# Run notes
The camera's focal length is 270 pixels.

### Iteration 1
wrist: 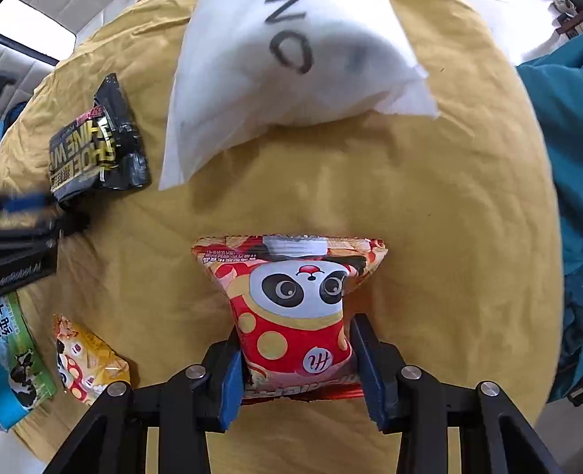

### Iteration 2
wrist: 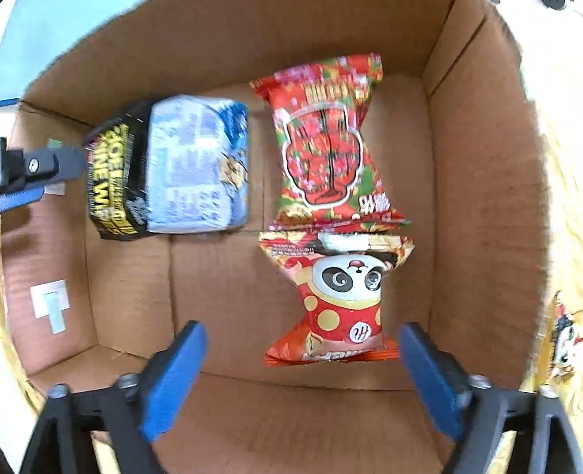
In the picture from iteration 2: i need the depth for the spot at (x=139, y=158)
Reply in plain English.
I'd estimate 7.3 in.
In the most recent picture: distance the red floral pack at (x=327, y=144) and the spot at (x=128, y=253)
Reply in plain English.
Around 7.9 in.
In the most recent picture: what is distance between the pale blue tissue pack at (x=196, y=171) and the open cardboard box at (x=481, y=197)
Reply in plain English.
They're about 6.6 in apart.
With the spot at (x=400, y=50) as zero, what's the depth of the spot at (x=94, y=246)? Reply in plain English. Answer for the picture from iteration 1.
3.6 in behind.
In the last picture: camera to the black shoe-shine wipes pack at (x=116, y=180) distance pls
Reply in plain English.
About 7.2 in.
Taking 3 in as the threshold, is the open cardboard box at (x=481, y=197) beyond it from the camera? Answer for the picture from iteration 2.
Yes
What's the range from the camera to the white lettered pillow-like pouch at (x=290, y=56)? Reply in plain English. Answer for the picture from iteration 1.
Its depth is about 2.9 in.
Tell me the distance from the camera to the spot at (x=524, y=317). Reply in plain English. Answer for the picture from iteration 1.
4.3 in from the camera.
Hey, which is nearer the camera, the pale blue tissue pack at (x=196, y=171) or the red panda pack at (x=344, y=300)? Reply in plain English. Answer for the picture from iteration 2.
The red panda pack is closer to the camera.
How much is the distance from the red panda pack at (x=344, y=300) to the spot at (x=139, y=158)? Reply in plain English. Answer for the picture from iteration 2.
Looks like 7.2 in.
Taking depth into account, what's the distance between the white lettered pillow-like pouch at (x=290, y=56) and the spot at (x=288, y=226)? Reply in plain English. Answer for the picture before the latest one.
Roughly 3.1 in.
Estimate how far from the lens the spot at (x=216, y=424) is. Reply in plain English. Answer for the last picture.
Depth: 5.7 in.
